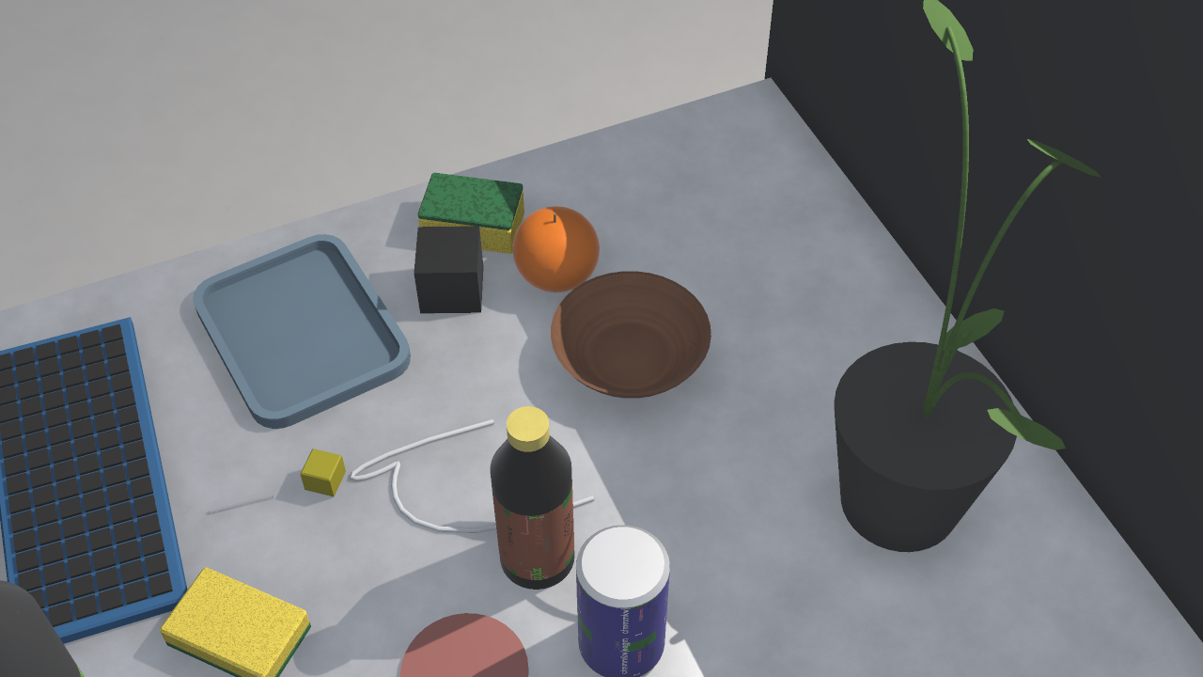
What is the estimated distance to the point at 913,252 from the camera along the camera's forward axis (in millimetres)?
1340

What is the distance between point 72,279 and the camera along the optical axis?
2259 mm

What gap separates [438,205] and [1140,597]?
693 mm

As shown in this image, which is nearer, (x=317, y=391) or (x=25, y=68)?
(x=317, y=391)

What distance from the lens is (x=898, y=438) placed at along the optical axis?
3.529 ft

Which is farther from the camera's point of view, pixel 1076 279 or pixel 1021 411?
pixel 1021 411

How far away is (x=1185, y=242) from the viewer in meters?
0.975

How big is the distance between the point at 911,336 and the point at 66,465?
28.88 inches

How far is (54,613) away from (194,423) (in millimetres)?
203

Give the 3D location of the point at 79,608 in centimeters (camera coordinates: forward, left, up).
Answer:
(110.8, 40.0, -20.7)

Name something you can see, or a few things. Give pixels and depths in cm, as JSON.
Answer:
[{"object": "keyboard", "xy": [85, 483], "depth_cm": 117.9}, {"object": "can", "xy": [622, 601], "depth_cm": 99.4}]

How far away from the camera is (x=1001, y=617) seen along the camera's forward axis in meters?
1.120

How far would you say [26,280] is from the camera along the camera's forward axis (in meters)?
2.258

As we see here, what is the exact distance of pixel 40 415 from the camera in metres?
1.222

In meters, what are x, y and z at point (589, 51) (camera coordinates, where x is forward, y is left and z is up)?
(2.596, 0.021, 0.516)

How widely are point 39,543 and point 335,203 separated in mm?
1275

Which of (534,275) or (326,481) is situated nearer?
(326,481)

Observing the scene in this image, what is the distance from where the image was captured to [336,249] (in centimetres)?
134.9
